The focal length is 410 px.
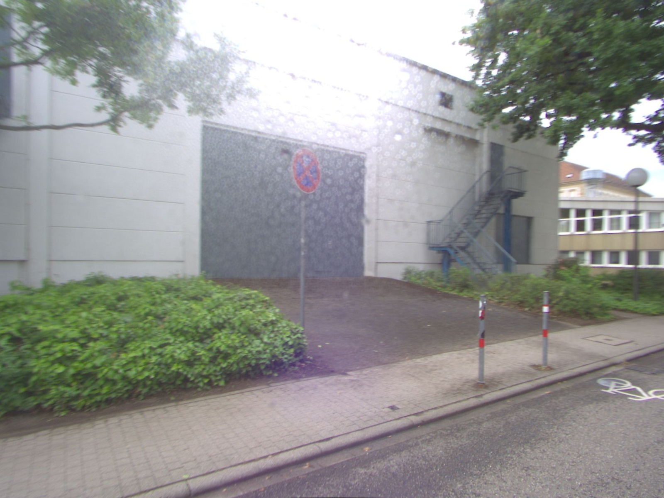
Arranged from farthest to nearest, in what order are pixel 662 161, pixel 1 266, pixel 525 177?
1. pixel 525 177
2. pixel 662 161
3. pixel 1 266

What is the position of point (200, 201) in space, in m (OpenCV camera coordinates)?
(-3.63, -1.24, 11.26)

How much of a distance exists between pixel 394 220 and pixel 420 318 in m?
7.39

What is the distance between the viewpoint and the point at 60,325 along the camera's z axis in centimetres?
434

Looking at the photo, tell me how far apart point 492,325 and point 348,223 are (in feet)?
22.6

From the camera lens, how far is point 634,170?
11630 millimetres

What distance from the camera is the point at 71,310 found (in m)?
4.88

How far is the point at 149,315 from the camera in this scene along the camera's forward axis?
4.83 metres

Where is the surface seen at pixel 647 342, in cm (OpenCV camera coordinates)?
(577, 165, 741)

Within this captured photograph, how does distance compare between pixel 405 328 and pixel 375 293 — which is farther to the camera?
pixel 375 293

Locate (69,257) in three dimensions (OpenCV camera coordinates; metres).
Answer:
(-6.21, 0.18, 9.65)

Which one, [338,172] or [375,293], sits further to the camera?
[338,172]

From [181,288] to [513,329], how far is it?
631 centimetres

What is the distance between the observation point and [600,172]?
69.7 meters

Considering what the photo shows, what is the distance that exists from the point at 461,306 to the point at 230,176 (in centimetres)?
723

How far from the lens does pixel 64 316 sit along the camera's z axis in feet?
14.3

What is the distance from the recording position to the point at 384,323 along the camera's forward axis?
7.73 meters

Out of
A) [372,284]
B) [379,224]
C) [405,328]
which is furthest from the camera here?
[379,224]

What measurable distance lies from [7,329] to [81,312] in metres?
0.76

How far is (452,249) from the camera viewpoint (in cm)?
1516

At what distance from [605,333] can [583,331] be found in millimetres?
373

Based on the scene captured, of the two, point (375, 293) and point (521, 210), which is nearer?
point (375, 293)

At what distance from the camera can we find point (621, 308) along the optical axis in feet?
36.6
